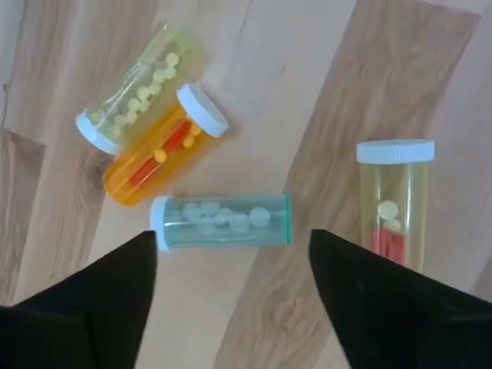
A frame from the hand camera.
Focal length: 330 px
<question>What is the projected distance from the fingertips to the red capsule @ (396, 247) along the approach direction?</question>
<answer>About 3.2cm, forward only.</answer>
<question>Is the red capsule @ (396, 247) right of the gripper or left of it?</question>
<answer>Easy: right.</answer>
